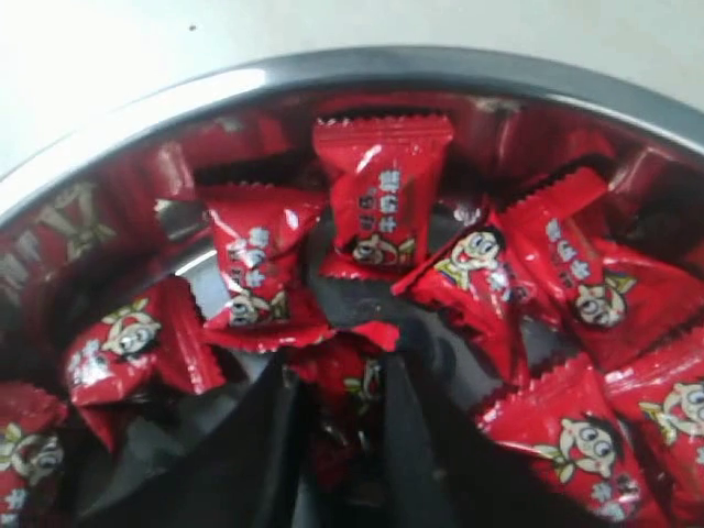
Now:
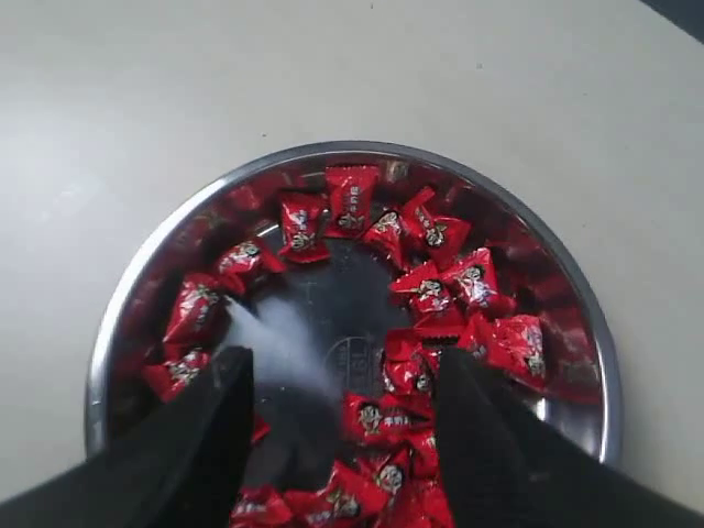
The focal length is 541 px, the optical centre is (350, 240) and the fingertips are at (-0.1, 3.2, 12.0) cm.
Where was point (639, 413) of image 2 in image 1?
out of view
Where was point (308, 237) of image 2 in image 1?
[268, 301]
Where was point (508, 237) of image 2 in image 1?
out of view
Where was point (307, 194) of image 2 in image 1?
[273, 181]
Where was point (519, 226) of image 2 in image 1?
out of view
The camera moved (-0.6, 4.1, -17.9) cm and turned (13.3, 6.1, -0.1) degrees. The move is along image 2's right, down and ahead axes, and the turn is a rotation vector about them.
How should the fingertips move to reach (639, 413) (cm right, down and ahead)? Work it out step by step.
In image 1: out of view, so can't triangulate
Estimated depth ≈ 27.5 cm
Right of the camera ≈ 14.5 cm
Down from the camera ≈ 8.6 cm
From the fingertips = (right, down, depth) - fingertips = (14.5, 8.6, 27.5) - (-0.1, 3.2, 12.0) = (14.6, 5.4, 15.5) cm
Between the fingers? no
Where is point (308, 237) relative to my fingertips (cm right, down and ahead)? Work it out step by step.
In image 1: (268, 301)
Lens distortion: small
Without the rotation = (268, 301) rotated by (-13.3, -6.1, 0.1) degrees = (201, 437)
Shift in y = 437 - 237 = 200 px
Pixels from centre = 437 - 240 = 197 px
Depth = (focal length * move down - pixels from centre * move ahead) / shift = (541 * 4.1 - 197 * (-17.9)) / 200 = (2218.1 - (-3526.3)) / 200 = 5744.4 / 200 = 28.7 cm
Right of the camera = (x - centre x) * depth / focal length = (308 - 350) * 28.7 / 541 = -2.2 cm
Down from the camera = (y - centre y) * depth / focal length = (237 - 240) * 28.7 / 541 = -0.2 cm
From the fingertips = (right, down, depth) - fingertips = (-2.2, -0.2, 28.7) - (-0.1, 3.2, 12.0) = (-2.1, -3.4, 16.7) cm
Between the fingers? no
